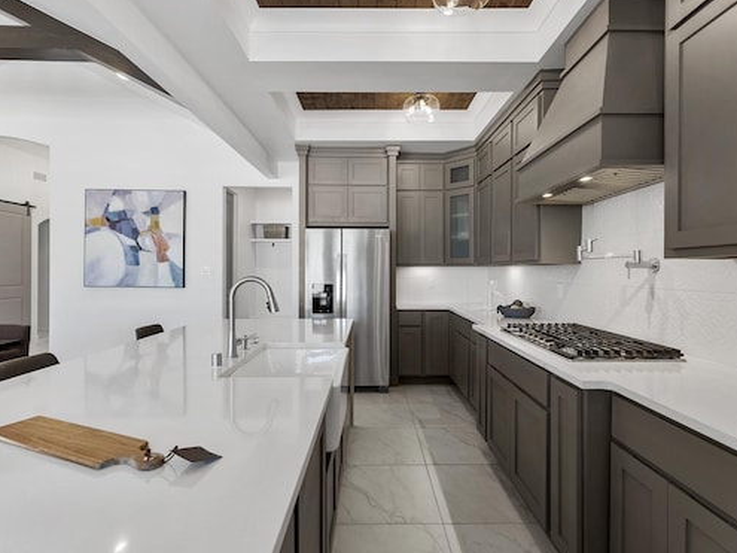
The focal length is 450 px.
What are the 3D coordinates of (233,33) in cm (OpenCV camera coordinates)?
(-73, -131, 243)

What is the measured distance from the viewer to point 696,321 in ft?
6.46

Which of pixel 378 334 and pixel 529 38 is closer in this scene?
pixel 529 38

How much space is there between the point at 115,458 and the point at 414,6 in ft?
9.03

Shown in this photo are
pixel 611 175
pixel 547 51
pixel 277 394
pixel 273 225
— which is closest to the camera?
pixel 277 394

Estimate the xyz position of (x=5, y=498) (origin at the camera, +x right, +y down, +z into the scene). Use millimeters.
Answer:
(-617, 377, 777)

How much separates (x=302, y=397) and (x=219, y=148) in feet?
15.0

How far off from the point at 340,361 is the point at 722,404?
1.36 meters

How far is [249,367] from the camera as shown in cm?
195

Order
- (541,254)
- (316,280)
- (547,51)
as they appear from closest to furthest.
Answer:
(547,51), (541,254), (316,280)

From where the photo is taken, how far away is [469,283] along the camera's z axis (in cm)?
539

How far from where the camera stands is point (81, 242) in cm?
513

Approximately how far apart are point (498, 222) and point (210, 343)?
2.65 meters

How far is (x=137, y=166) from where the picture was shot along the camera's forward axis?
5187 mm

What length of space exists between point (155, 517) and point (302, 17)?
2.80 meters

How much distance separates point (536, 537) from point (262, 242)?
5.26 metres

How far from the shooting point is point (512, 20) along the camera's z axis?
271 cm

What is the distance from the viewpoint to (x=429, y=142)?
4.74 metres

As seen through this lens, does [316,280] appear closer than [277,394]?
No

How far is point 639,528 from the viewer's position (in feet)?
4.91

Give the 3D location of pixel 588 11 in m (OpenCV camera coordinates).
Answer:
(1.08, -1.30, 2.18)

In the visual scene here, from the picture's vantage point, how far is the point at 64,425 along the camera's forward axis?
44.3 inches

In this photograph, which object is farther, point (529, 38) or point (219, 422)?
point (529, 38)
